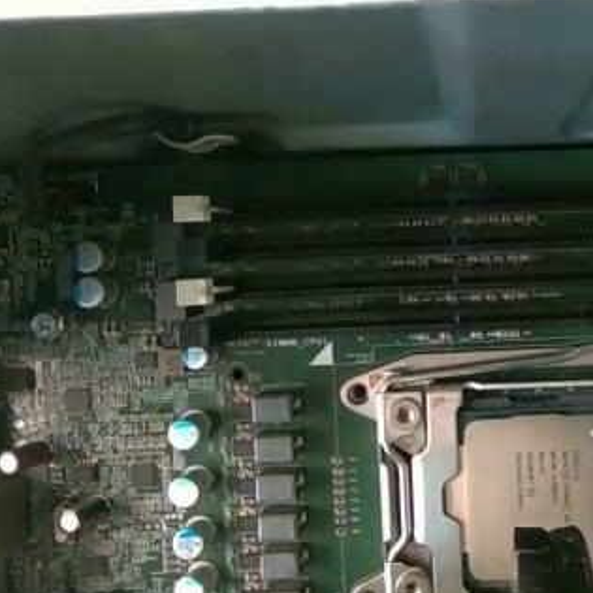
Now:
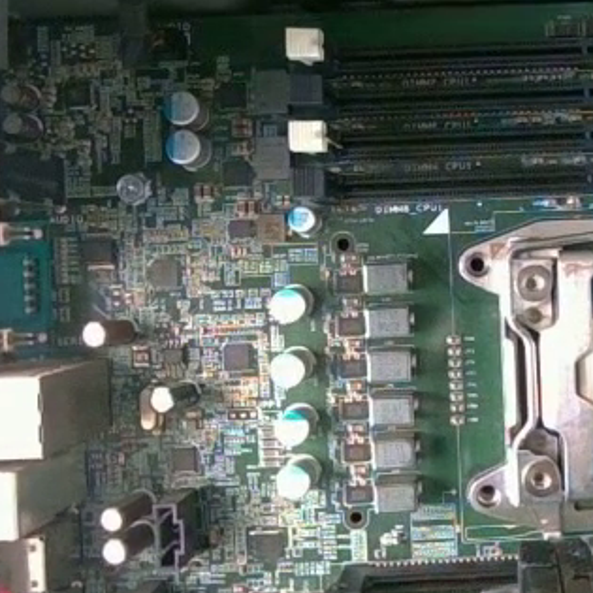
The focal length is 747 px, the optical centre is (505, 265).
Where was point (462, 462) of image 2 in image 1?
[345, 569]
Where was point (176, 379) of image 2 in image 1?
[87, 494]
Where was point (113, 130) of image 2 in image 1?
[30, 270]
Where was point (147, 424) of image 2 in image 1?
[61, 537]
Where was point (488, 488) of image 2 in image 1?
[369, 592]
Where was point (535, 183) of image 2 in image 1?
[409, 322]
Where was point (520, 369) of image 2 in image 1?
[394, 490]
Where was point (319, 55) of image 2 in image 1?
[204, 218]
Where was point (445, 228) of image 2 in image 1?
[329, 360]
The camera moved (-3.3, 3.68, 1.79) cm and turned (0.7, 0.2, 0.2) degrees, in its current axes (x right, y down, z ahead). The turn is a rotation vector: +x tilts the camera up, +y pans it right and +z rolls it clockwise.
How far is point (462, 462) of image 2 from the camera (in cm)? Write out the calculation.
Same point in image 1: (345, 569)
Lens distortion: small
Corrected for the turn = (345, 569) rotated by (-0.7, -0.2, -0.2) degrees = (343, 580)
Disparity in x = 343 - 462 = -119 px
Pixels from centre = 343 - 505 = -162 px
Depth = (focal length · move right - pixels from centre · move ahead) / disparity = (747 · (-3.3) - (-162) · 1.79) / (-119) = (-2465.1 - (-289.98)) / (-119) = -2175.12 / (-119) = 18.3 cm
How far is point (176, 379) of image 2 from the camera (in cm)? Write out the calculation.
Same point in image 1: (87, 494)
Lens distortion: small
Corrected for the turn = (87, 494) rotated by (-0.7, -0.2, -0.2) degrees = (83, 506)
Disparity in y = 506 - 379 = 127 px
Pixels from centre = 506 - 265 = 241 px
Depth = (focal length · move down - pixels from centre · move ahead) / disparity = (747 · 3.68 - 241 · 1.79) / 127 = (2748.96 - 431.39) / 127 = 2317.57 / 127 = 18.2 cm
